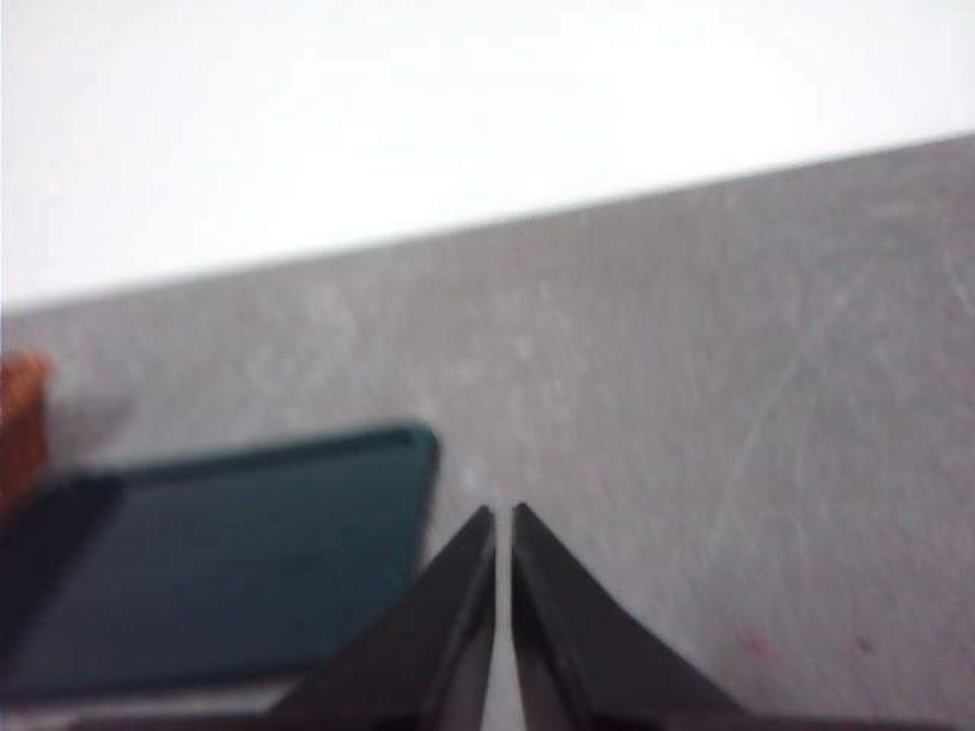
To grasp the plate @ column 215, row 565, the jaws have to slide left.
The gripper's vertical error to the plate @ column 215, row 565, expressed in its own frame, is 149 mm down.
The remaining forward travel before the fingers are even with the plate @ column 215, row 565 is 183 mm.
